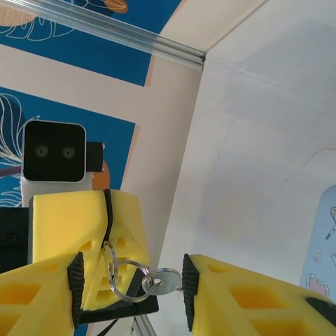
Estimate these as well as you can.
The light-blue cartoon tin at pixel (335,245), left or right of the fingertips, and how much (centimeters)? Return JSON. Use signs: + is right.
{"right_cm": 14.6}

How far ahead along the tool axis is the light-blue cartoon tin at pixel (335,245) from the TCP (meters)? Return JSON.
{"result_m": 0.082}

